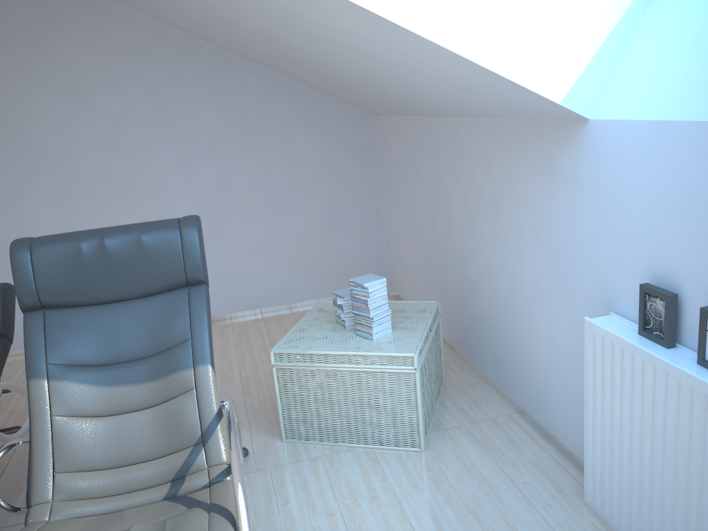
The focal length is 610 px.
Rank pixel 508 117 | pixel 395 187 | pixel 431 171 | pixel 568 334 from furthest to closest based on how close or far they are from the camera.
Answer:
pixel 395 187 > pixel 431 171 > pixel 508 117 > pixel 568 334

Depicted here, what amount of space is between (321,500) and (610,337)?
4.57ft

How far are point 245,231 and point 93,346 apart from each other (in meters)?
2.63

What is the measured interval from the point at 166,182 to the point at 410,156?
189cm

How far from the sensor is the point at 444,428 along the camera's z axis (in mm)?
3127

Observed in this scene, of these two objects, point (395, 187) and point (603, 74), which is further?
point (395, 187)

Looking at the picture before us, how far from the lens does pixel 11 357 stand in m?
4.72

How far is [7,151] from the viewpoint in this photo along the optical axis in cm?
441

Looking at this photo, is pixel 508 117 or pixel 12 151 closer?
pixel 508 117

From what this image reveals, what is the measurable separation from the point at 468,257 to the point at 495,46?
1628mm

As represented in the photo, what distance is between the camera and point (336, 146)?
4.97 metres

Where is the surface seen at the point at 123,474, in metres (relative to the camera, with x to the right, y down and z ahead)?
(-0.83, 0.76, 2.22)

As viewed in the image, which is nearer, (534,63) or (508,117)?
(534,63)

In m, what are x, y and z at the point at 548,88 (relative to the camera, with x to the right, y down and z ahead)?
(0.70, -0.63, 2.20)

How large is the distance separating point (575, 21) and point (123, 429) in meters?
2.21

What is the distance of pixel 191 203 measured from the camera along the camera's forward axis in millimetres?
4799

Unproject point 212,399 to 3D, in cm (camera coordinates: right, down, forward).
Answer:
(-54, 51, 233)

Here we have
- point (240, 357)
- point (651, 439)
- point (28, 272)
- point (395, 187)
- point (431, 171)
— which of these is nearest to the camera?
point (651, 439)

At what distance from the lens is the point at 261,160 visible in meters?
4.85

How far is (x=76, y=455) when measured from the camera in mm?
2212

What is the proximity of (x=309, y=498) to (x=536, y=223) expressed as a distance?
1.58 meters

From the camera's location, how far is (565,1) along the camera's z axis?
2135 mm

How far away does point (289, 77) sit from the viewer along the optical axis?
15.5 feet
